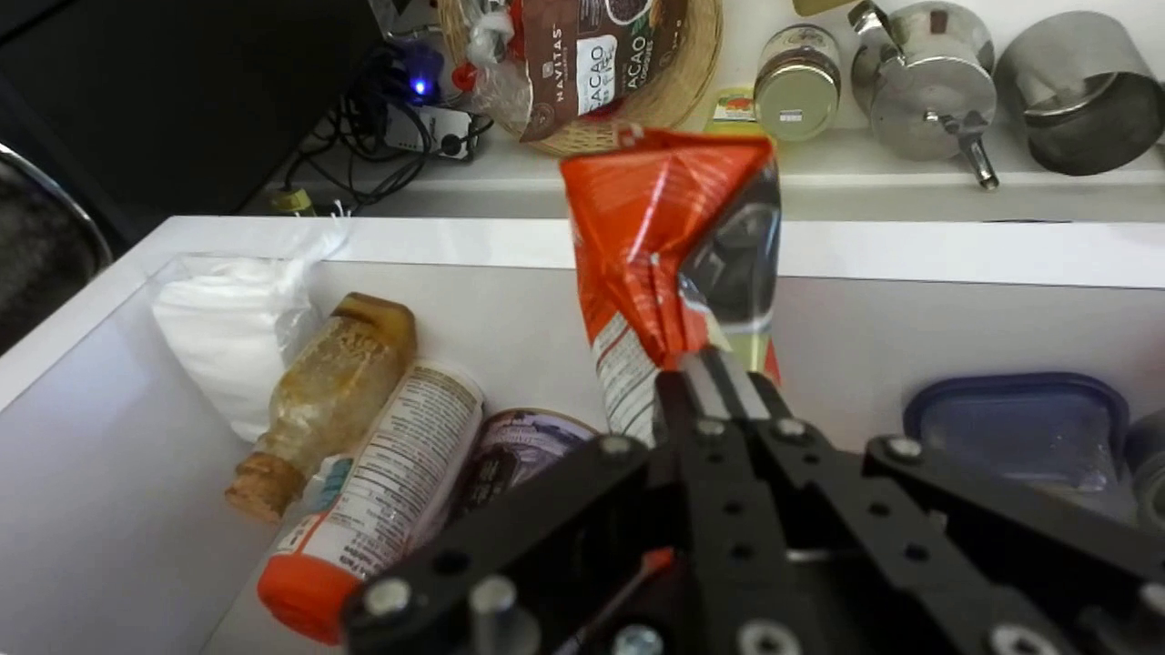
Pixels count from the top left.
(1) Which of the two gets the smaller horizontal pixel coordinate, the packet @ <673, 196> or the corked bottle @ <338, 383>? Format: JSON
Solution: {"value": "the corked bottle"}
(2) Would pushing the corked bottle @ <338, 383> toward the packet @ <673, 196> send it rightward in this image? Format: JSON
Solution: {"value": "yes"}
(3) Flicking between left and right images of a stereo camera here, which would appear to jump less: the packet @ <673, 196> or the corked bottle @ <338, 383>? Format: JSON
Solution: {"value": "the corked bottle"}
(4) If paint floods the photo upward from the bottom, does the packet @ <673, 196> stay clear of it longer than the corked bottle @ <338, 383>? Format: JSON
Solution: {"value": "yes"}
